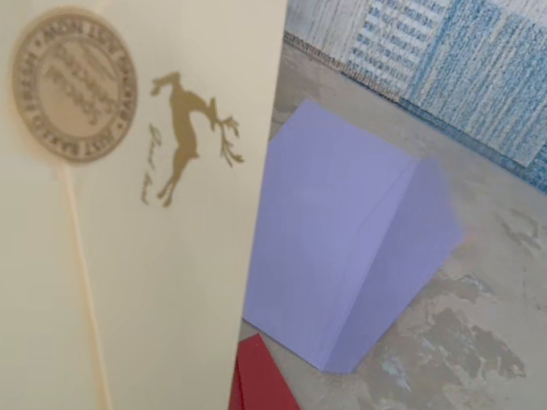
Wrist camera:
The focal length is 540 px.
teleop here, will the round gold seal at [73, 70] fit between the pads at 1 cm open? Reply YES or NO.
NO
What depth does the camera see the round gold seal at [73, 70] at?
About 9.5 cm
